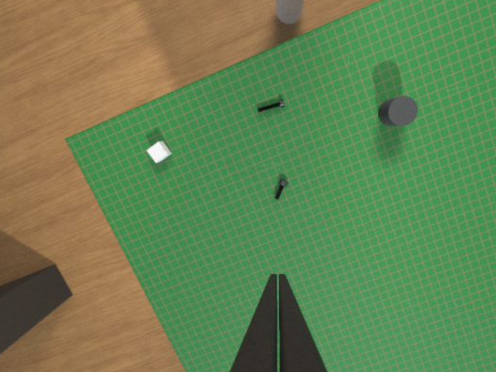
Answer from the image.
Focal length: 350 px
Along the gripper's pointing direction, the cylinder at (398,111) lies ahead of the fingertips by 25.5 centimetres.
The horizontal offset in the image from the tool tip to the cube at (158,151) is 14.1 centimetres to the left.
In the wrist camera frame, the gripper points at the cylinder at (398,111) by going up.
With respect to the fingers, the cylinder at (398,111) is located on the right.
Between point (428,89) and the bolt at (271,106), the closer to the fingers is the bolt at (271,106).
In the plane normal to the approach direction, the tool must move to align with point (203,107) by 8.9 centimetres to the left and 7.7 centimetres up.
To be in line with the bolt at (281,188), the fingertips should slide 0.5 centimetres to the right.
